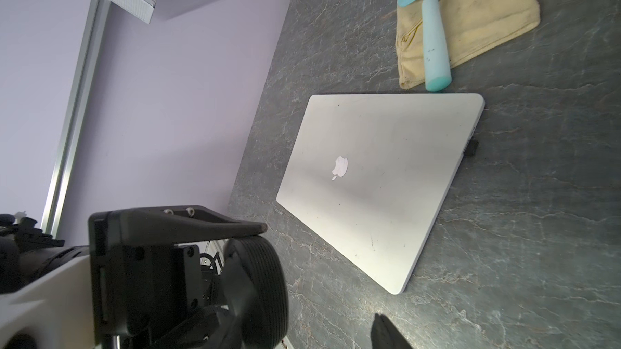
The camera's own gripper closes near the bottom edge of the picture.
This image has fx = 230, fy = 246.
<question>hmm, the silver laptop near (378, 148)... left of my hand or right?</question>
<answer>right</answer>
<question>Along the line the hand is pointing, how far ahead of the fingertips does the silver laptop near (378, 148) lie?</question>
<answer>23.8 cm</answer>
